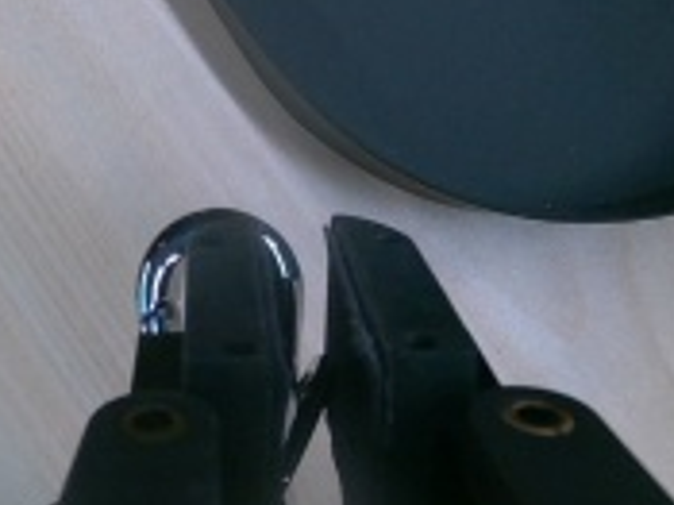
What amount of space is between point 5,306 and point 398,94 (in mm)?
97

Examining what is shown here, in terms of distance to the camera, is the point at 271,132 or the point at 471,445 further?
the point at 271,132

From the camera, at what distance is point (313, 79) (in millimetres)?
181

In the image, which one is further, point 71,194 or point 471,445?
point 71,194

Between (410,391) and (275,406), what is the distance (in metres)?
0.013

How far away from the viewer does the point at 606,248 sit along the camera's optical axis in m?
0.194

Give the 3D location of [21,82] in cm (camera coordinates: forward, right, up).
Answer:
(17.3, -6.8, 3.7)

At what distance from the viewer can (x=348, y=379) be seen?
0.302 feet

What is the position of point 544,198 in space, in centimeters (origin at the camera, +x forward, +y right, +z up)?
(19.0, 4.4, 1.2)

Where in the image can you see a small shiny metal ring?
(175,264)

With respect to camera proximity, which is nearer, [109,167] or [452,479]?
[452,479]

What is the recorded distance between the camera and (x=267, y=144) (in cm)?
18.2

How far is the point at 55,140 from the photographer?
175 mm

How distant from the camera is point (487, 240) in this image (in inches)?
7.48

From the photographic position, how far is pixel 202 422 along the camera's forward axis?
7.1cm

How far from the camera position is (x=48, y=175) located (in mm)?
175

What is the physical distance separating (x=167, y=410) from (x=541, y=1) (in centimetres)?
14.6

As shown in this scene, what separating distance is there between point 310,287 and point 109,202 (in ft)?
0.156
